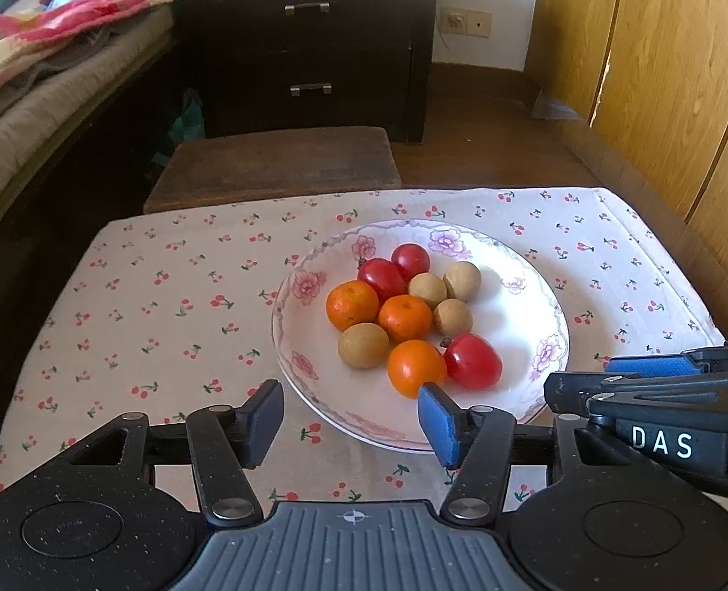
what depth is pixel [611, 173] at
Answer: 33.6 inches
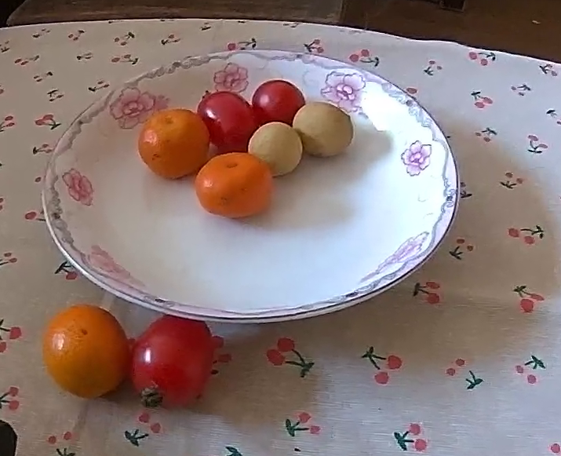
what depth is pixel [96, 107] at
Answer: 11.5 inches
